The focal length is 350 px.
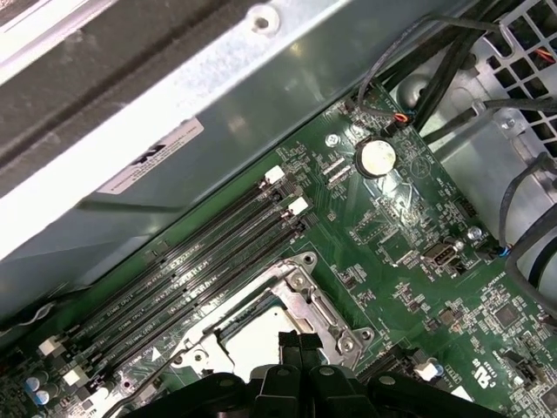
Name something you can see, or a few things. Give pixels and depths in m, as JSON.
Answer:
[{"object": "cpu", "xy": [252, 342], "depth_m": 0.190}]

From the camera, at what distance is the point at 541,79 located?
0.607 feet

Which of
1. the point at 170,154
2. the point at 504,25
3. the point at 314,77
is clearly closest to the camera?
the point at 170,154

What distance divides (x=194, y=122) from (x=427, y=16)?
0.14 m

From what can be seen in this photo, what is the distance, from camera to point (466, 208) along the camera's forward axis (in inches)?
7.80

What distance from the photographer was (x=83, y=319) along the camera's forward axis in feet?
0.63

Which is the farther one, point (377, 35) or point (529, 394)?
point (529, 394)

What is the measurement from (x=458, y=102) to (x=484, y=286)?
0.12m

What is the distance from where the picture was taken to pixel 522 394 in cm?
20.5

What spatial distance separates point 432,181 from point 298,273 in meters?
0.10

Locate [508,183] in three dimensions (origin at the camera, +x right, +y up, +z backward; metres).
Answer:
(0.147, 0.019, -0.218)

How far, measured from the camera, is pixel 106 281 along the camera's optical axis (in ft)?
0.64

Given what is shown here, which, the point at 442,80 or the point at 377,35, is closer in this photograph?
the point at 377,35

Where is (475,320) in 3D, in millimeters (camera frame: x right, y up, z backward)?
(118, -64, -204)

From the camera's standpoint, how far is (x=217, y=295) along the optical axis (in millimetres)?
196

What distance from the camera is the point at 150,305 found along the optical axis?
7.65 inches

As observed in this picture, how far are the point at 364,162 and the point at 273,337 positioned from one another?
0.11 meters

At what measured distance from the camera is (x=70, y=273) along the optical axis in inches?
6.33
